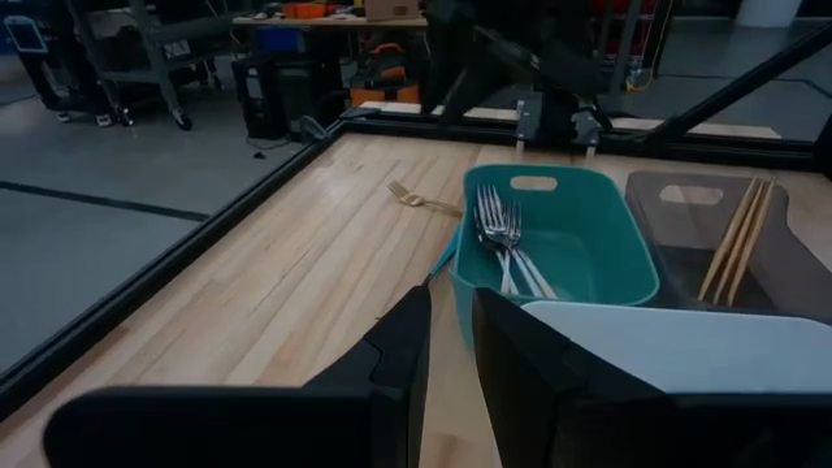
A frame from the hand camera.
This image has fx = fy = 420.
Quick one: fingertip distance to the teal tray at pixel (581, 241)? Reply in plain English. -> I estimate 37.7 cm.
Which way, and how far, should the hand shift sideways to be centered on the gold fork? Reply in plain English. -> For the gold fork: 1.8 cm to the left.
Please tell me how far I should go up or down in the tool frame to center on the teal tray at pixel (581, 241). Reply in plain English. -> It's 10.1 cm down in the gripper's frame.
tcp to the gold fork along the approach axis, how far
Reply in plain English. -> The gold fork: 43.6 cm.
